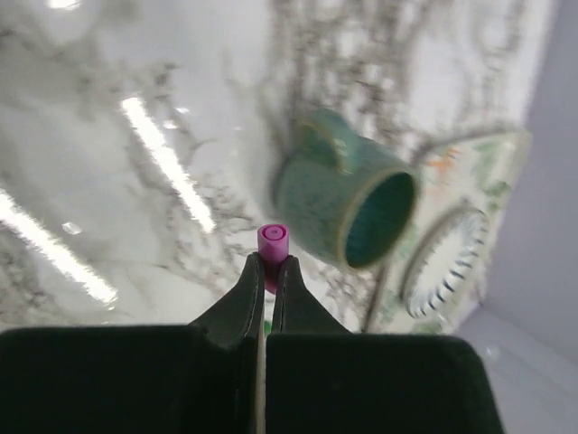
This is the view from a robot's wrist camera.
**Question:** Edge to edge, how wide is the green mug @ (x=346, y=194)?
[A] 5 in
[B] 3 in
**Answer:** A

**Question:** Find the distance between the pink-purple cap @ (x=272, y=235) and the green mug @ (x=346, y=194).
[A] 16 in
[B] 5 in
[C] 9 in
**Answer:** B

**Question:** Please identify which of the green mug @ (x=346, y=194) and the pink-purple cap @ (x=272, y=235) is nearest the camera.
[A] the pink-purple cap
[B] the green mug
**Answer:** A

